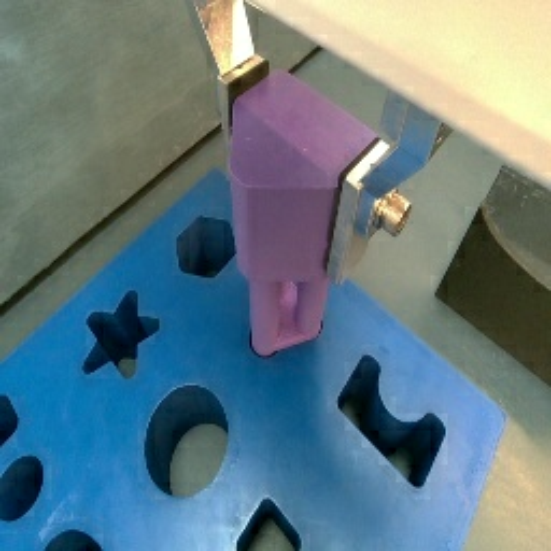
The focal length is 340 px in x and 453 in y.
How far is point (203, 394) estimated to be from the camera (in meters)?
0.194

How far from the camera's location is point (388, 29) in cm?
6.0

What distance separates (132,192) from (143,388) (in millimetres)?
184

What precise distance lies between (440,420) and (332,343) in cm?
6.3

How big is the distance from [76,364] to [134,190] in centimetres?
16.5

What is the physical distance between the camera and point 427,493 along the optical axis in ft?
0.526

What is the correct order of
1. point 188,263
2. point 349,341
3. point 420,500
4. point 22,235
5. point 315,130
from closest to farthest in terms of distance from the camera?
point 315,130 < point 420,500 < point 349,341 < point 188,263 < point 22,235

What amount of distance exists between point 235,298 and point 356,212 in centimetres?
11.4

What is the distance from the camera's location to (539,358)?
0.228 m

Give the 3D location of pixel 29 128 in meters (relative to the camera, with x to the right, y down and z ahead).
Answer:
(-0.198, -0.093, 0.275)

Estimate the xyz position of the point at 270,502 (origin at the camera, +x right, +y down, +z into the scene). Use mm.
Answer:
(1, 83, 165)

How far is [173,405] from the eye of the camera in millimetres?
195

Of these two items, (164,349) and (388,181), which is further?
(164,349)

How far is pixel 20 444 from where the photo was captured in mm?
176

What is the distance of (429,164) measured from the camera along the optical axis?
33.8 cm

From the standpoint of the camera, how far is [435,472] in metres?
0.165

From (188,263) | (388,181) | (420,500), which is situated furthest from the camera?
(188,263)

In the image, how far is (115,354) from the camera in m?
0.237

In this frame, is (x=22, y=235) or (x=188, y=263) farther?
(x=22, y=235)

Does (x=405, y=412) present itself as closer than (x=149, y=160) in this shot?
Yes

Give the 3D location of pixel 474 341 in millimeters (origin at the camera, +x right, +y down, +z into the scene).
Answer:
(154, 35, 250)

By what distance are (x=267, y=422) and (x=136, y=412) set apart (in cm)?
7.1

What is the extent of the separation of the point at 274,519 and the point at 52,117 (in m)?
0.294
